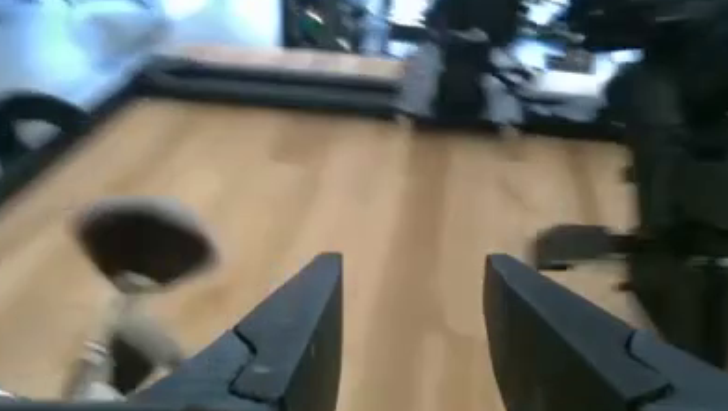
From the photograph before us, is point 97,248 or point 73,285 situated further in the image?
point 73,285

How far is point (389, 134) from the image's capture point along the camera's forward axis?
622 mm

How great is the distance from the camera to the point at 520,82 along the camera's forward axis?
62.5cm

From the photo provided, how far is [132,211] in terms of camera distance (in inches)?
10.47

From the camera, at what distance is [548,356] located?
0.260 feet

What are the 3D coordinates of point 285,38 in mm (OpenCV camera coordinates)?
(-337, -715, 2543)

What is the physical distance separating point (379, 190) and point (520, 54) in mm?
202

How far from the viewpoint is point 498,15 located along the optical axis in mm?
563

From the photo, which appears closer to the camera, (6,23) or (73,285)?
(73,285)

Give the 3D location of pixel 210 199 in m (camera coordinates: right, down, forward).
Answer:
(-0.131, -0.005, 0.516)

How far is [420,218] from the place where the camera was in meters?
0.50

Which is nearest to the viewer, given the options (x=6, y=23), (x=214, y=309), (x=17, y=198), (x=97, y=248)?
(x=97, y=248)

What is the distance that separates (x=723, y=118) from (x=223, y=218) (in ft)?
1.17

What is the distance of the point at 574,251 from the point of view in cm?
36.3

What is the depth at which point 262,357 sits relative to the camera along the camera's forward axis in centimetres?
6.8

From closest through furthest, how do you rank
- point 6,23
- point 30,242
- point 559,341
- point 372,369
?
point 559,341
point 372,369
point 30,242
point 6,23

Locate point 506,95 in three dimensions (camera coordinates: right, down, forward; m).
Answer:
(0.152, -0.118, 0.641)

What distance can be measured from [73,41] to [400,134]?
10.725ft

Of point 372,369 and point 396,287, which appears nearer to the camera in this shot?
point 372,369

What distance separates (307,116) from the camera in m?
0.66

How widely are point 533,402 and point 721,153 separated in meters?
0.26

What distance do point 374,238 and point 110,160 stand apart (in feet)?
0.90

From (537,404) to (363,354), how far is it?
0.986 feet
